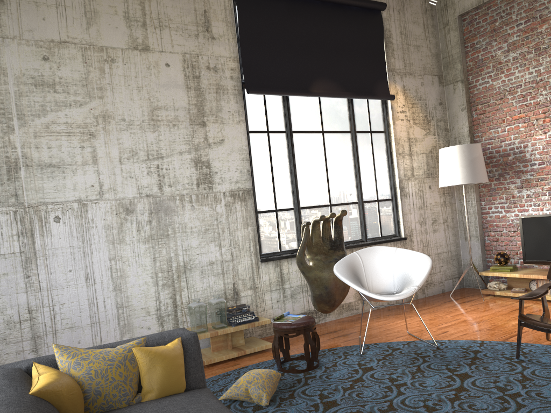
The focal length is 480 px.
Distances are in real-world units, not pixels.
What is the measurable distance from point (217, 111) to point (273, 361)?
2.99 meters

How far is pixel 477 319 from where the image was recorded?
5.76 metres

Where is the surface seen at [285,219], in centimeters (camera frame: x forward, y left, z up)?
(633, -13, 3)

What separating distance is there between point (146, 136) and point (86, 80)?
2.70ft

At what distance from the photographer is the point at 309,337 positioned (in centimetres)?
450

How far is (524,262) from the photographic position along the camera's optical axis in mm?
6676

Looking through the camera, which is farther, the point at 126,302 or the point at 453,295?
the point at 453,295

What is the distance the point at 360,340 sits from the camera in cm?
532

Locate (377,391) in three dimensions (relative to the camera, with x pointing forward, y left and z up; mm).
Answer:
(3846, -822, -1367)

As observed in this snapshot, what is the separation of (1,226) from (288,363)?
3.10m

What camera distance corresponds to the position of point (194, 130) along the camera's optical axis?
18.5 ft

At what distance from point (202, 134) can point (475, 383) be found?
3.88 m

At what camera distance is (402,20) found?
7.45m

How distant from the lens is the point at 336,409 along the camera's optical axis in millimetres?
3575

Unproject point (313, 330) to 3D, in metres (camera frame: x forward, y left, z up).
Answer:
(4.57, -0.36, -1.05)

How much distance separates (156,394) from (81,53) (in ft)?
12.8

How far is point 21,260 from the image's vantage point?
4.66 meters

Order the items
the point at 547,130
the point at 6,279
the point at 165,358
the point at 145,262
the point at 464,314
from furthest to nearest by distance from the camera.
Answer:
the point at 547,130 → the point at 464,314 → the point at 145,262 → the point at 6,279 → the point at 165,358

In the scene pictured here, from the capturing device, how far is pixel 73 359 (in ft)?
8.27

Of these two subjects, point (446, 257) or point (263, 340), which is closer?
point (263, 340)

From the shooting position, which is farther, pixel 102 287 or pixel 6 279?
pixel 102 287

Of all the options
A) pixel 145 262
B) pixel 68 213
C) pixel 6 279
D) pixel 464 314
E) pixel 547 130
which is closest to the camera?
pixel 6 279

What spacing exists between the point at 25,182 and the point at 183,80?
208cm
